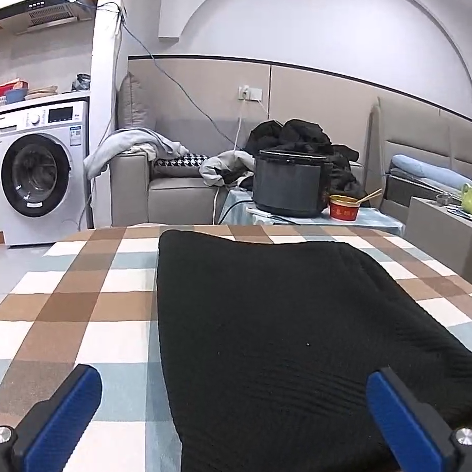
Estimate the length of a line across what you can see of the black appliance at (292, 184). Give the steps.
True size ≈ 30.0 cm
Edge pixels: (253, 179), (327, 189)
Apparent size = √((327 - 253)² + (189 - 179)²) = 75 px
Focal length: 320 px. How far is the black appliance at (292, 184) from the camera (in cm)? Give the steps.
Depth = focal length × true size / apparent size = 320 × 30.0 / 75 = 128.0 cm
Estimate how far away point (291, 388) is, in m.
0.248
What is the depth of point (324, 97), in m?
2.278
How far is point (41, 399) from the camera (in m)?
0.222
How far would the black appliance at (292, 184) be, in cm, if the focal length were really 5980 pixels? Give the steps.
Depth = focal length × true size / apparent size = 5980 × 30.0 / 75 = 2392.0 cm
